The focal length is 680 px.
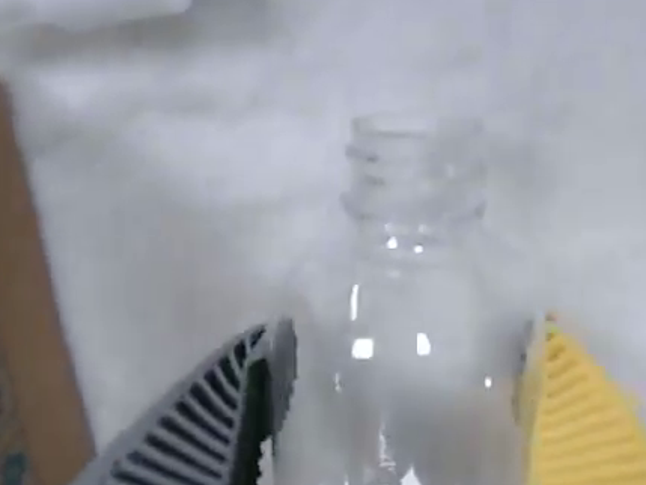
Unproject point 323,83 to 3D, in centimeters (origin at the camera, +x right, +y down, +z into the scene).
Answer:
(0.0, -2.9, 12.3)

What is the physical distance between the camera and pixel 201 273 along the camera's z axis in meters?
0.140

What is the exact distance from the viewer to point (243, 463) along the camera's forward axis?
9.9cm

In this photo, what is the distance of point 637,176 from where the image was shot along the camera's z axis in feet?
0.403

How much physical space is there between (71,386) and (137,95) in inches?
2.42

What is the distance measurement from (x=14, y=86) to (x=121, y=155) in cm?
2.2

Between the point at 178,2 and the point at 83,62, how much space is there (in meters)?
0.024

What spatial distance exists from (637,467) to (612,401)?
14 mm

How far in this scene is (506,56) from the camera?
118 millimetres

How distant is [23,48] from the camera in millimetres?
127

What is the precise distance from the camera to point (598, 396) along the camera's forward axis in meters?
0.103

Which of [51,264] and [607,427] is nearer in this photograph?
[607,427]

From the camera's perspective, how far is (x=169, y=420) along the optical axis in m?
0.102

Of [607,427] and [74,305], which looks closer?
[607,427]

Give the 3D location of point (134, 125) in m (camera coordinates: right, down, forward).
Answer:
(-0.035, -0.022, 0.130)

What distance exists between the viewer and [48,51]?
127 mm

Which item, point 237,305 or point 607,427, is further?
point 237,305
